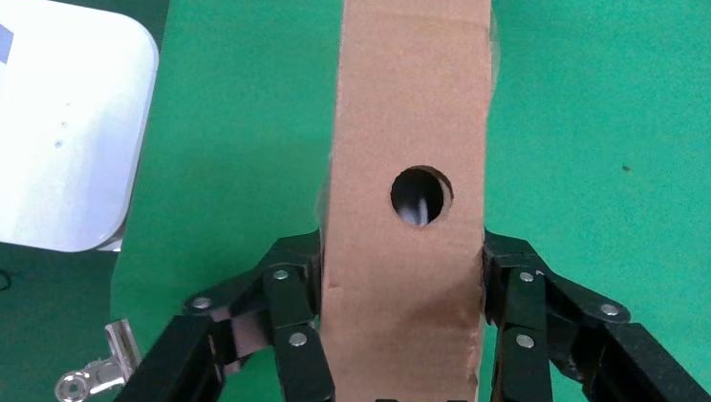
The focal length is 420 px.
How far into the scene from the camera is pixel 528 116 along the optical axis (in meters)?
0.396

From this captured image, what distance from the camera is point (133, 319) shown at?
1.291ft

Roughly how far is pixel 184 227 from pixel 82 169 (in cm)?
11.9

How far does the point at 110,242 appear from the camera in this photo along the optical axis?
1.384 feet

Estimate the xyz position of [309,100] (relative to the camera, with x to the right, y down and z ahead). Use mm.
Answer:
(-44, -97, 410)

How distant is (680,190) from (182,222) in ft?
1.551

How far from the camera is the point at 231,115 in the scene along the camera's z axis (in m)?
0.413

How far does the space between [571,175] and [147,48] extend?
1.426 feet

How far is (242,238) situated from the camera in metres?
0.397

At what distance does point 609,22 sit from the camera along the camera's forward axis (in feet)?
1.317

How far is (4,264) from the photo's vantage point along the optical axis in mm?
429

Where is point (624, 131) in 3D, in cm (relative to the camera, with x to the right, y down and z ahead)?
(25.8, -6.7, 38.6)

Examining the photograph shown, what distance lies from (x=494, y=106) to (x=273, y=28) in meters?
0.231

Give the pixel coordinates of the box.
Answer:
(410, 103)

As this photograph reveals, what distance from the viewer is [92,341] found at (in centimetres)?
41.2
